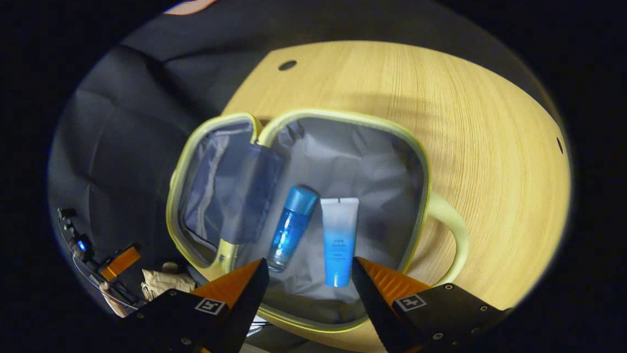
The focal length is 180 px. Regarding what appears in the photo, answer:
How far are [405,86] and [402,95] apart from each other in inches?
1.16

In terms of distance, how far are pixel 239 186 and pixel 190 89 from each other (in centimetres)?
67.1

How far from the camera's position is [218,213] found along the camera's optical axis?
0.848ft

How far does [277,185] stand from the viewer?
0.260 metres

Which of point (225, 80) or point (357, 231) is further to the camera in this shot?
point (225, 80)

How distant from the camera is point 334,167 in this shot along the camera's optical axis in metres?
0.250

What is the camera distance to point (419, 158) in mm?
163

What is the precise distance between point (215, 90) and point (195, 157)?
1.554 ft

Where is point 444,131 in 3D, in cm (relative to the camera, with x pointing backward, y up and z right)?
(-21.9, 8.6, 21.2)

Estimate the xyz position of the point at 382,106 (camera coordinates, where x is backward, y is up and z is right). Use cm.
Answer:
(-26.7, 13.8, 12.0)

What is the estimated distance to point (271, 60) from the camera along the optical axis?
1.353ft

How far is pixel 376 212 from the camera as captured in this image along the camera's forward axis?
19.9cm

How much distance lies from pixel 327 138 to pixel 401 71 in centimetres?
24.4

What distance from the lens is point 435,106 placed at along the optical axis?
230 mm

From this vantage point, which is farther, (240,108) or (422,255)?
(240,108)

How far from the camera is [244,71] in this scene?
529mm
